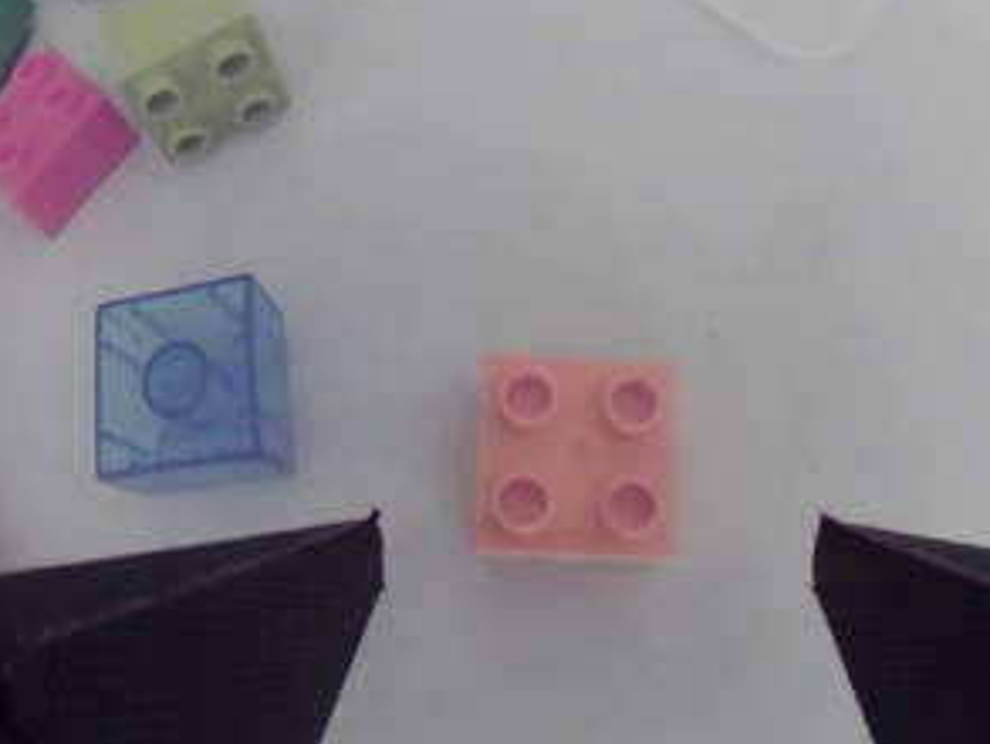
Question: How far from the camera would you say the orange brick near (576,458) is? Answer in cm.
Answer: 11.7 centimeters.

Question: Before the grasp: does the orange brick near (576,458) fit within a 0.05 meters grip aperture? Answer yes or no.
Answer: Yes.

